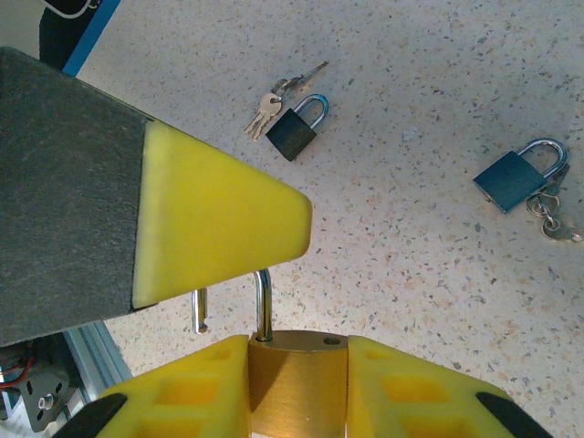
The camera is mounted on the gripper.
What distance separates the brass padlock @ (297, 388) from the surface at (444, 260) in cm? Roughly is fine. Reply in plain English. The brass padlock @ (297, 388) and the surface at (444, 260) are 15 centimetres apart.
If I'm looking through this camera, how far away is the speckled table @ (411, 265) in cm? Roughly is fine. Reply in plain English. The range from the camera to the speckled table @ (411, 265) is 21 centimetres.
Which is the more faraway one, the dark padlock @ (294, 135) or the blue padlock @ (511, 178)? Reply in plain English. Seen from the camera, of the dark padlock @ (294, 135) and the blue padlock @ (511, 178) the further one is the dark padlock.
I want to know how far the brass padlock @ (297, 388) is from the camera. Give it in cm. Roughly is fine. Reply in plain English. Along the camera's viewing axis, the brass padlock @ (297, 388) is 8 centimetres out.
